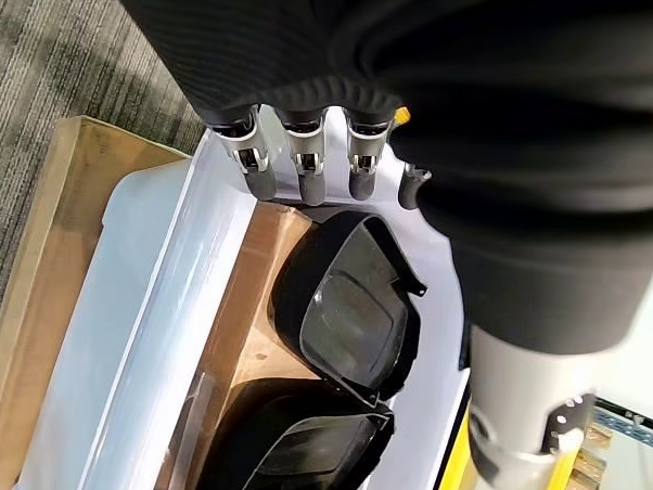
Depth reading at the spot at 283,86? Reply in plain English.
Roughly 0.075 meters.
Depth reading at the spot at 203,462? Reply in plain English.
Roughly 0.270 meters.
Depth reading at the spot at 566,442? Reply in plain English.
Roughly 0.073 meters.
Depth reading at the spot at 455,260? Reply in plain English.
Roughly 0.070 meters.
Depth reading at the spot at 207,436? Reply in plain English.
Roughly 0.271 meters.
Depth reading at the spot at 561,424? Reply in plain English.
Roughly 0.070 meters.
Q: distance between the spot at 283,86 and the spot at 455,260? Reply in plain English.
About 0.052 meters.
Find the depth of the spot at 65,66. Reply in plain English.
It's roughly 0.527 meters from the lens.
